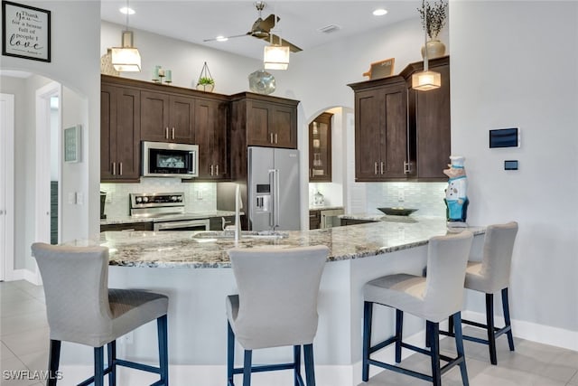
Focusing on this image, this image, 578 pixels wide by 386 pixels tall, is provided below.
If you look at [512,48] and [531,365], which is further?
[512,48]

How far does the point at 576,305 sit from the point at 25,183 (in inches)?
247

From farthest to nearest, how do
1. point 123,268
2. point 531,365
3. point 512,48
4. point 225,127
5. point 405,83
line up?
point 225,127 > point 405,83 > point 512,48 > point 531,365 > point 123,268

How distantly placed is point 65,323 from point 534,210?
11.0ft

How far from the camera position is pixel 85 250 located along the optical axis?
5.83 feet

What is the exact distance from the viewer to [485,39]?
3553 millimetres

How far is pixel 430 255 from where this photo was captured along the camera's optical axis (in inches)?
87.5

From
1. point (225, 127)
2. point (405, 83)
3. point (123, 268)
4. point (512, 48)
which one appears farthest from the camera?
point (225, 127)

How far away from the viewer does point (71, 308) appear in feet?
6.05

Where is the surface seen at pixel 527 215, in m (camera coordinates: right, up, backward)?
(1.95, -0.18, -3.33)

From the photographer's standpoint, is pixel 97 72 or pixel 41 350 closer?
pixel 41 350

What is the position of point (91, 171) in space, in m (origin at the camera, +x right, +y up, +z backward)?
(-1.91, 0.21, -3.94)

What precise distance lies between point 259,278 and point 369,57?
13.9ft

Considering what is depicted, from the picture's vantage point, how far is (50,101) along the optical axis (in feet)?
17.2

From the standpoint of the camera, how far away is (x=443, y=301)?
7.47 ft

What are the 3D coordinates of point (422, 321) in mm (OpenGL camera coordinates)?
(1030, -992, -3145)

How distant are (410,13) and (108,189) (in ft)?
13.4

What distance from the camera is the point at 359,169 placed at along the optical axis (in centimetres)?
482

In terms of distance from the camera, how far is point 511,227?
286 cm

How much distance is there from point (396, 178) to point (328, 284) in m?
2.37

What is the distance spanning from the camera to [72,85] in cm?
372

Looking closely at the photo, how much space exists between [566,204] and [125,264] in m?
3.16

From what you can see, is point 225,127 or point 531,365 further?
point 225,127
